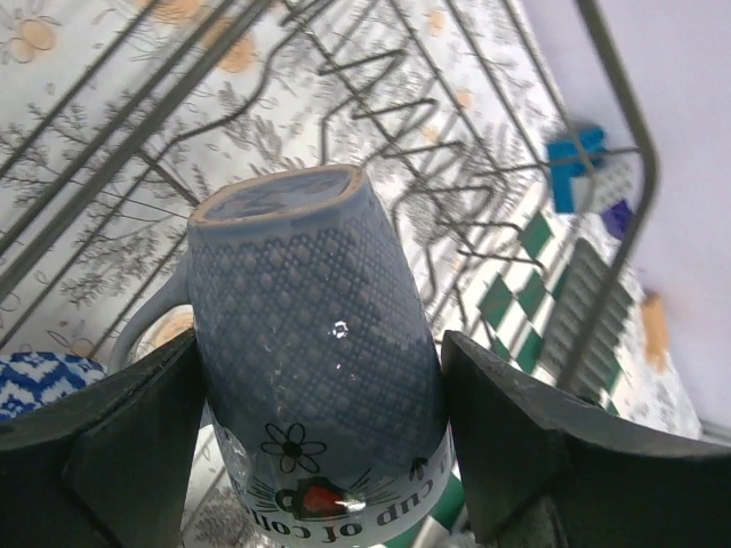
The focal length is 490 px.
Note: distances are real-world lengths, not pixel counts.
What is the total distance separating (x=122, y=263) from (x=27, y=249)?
0.040 m

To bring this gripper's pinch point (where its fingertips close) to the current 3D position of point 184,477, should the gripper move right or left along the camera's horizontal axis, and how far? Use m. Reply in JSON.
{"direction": "left", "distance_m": 0.033}

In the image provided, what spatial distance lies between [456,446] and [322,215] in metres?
0.075

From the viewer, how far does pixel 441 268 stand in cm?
36.9

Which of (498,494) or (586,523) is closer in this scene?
(586,523)

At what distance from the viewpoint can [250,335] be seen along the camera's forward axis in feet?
0.349

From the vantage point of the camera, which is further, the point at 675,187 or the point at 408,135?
the point at 675,187

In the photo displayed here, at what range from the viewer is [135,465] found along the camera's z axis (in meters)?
0.089

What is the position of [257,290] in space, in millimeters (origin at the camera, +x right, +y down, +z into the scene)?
(-23, 4, 104)

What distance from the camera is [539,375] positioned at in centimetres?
46.2

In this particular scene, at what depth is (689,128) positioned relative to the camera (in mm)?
419

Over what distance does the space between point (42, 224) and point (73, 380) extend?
7.0cm

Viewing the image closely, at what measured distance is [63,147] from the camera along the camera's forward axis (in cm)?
20.8

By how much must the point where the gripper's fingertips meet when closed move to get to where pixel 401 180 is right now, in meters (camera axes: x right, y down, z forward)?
(0.036, -0.084, 0.188)

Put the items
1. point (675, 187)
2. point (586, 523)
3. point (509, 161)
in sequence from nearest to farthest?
point (586, 523) < point (509, 161) < point (675, 187)

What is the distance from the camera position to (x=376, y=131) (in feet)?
1.050

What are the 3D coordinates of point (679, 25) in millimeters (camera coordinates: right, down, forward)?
(222, -176, 362)

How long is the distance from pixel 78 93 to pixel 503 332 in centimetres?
34.9

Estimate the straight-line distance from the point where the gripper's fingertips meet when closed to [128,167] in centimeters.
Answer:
14.6

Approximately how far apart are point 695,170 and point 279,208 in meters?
0.459

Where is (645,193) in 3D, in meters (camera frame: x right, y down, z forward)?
(0.174, -0.050, 0.317)

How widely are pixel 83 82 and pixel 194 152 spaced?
5.7 centimetres

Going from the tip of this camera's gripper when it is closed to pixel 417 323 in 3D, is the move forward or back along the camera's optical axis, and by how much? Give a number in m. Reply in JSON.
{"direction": "back", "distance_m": 0.027}

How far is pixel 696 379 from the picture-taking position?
688 mm

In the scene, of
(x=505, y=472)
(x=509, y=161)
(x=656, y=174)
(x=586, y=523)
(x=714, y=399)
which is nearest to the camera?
(x=586, y=523)

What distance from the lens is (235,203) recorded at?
0.395 ft

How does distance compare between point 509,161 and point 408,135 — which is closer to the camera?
point 408,135
